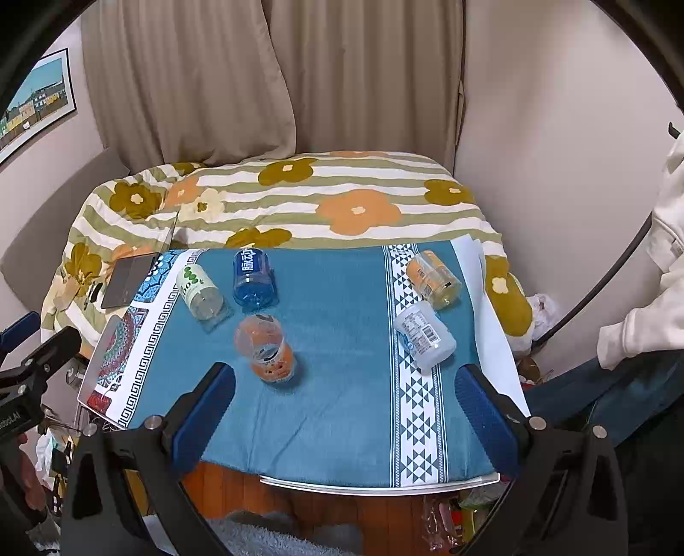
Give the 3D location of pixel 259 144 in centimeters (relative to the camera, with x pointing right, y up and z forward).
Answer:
(-46.2, 81.0, 124.0)

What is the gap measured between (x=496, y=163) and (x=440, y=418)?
108.1 cm

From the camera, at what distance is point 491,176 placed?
95.7 centimetres

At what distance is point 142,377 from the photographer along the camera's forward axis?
0.321 metres

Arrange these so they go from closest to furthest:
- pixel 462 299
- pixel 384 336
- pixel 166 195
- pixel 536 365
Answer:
pixel 384 336 → pixel 462 299 → pixel 536 365 → pixel 166 195

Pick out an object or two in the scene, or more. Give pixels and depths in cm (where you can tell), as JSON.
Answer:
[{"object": "clear white-labelled cup", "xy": [426, 338]}, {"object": "blue cup", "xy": [253, 278], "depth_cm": 37.0}, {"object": "amber cup", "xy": [434, 278], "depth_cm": 36.8}, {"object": "white-green cup", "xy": [201, 291], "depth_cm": 36.0}, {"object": "orange-labelled cup", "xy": [266, 349], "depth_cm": 27.9}]

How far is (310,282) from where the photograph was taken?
1.442ft

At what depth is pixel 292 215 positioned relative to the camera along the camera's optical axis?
0.882 m

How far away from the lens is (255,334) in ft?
0.919

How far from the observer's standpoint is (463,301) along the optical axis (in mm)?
397

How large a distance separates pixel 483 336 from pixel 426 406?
0.386 ft

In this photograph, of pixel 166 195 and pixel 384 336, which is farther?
pixel 166 195

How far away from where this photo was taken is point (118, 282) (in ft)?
2.243

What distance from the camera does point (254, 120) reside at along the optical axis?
1.120 m

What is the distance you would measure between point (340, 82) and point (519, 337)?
1.375 metres

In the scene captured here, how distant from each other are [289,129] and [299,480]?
134.8 cm

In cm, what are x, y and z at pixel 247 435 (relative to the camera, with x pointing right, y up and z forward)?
(-11.9, -18.1, 27.8)

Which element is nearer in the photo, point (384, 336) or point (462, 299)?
point (384, 336)
